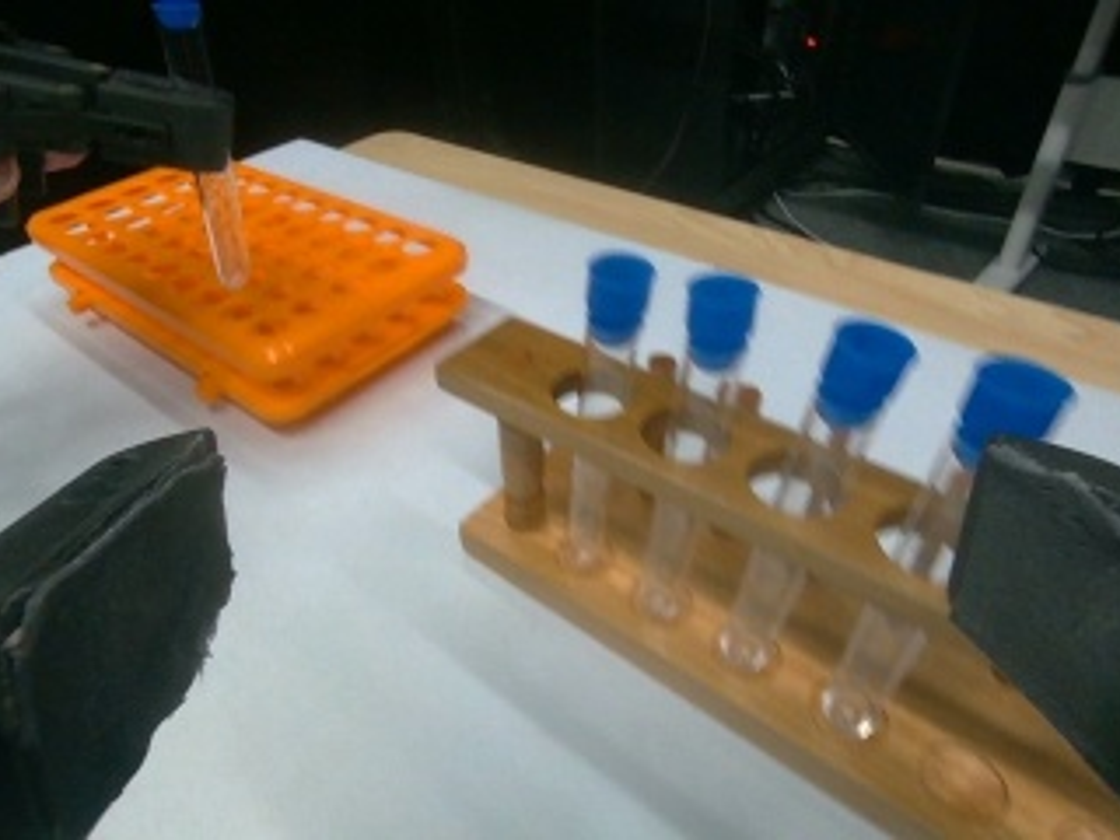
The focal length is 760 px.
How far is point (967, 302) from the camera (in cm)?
41.9
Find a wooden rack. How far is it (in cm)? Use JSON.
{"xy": [967, 771], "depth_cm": 19.2}
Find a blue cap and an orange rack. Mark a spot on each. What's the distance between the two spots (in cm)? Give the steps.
Blue cap: at (869, 358), depth: about 14.8 cm
Orange rack: at (355, 288), depth: about 34.8 cm
Gap across the image: about 14.9 cm
Depth gap = 34.8 - 14.8 = 20.0 cm
Total distance = sqrt(gap across the image^2 + depth gap^2) = sqrt(14.9^2 + 20.0^2) = 24.9 cm
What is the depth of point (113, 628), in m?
0.066
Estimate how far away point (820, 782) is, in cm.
20.4
